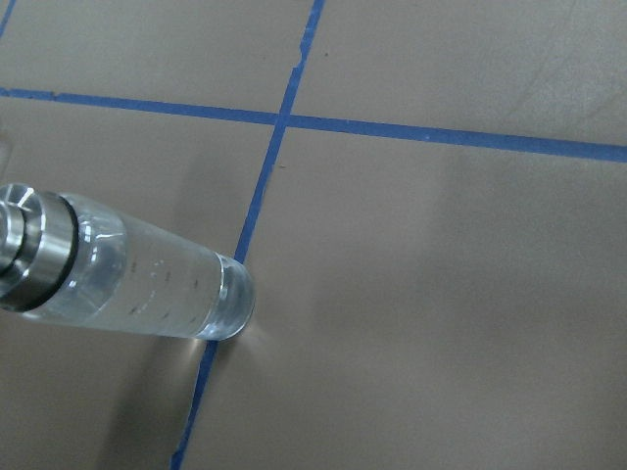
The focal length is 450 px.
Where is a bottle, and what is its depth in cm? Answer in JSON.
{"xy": [83, 264], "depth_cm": 19.5}
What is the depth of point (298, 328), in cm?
30.6
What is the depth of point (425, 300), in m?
0.28
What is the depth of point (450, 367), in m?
0.27
